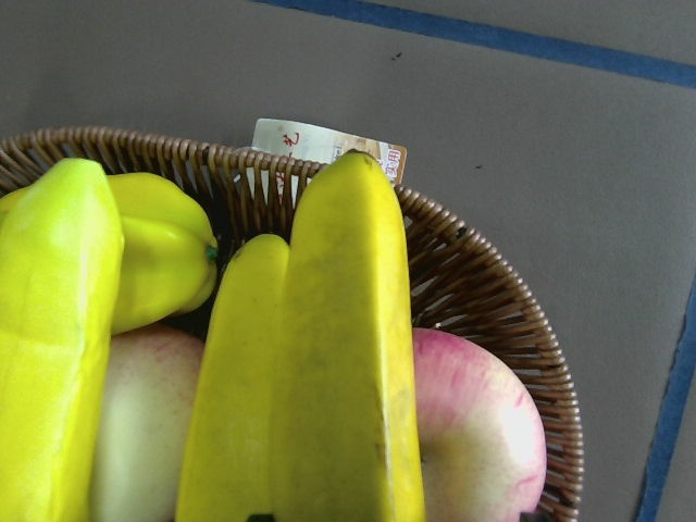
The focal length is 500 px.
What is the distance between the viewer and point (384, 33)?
0.778ft

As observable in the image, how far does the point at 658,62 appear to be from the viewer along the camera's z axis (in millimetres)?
226

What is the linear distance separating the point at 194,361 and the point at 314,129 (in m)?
0.11

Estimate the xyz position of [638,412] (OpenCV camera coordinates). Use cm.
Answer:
(13.1, 7.0, 22.8)

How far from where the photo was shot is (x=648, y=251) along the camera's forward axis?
227 mm

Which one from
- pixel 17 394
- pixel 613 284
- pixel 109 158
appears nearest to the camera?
pixel 17 394

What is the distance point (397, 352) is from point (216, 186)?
0.11 meters

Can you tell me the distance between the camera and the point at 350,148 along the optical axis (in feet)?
0.76

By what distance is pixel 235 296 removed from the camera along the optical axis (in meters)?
0.16

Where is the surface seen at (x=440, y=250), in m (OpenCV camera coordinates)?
(0.036, -0.003, 0.200)

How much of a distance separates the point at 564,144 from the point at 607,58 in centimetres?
4.3

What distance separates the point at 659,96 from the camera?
226 mm

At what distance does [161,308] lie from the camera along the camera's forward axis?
185mm

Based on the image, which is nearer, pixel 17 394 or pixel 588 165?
pixel 17 394

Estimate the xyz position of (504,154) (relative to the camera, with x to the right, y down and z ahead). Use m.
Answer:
(0.071, -0.048, 0.232)

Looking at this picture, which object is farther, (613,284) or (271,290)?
(613,284)

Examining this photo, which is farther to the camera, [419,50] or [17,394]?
[419,50]

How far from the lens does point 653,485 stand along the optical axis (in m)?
0.23

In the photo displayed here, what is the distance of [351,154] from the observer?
0.17 metres

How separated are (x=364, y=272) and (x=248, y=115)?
134mm

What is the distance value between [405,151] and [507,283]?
0.08 meters

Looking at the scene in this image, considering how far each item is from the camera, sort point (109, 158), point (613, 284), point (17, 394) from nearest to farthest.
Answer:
point (17, 394) < point (109, 158) < point (613, 284)

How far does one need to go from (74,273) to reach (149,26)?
158 mm
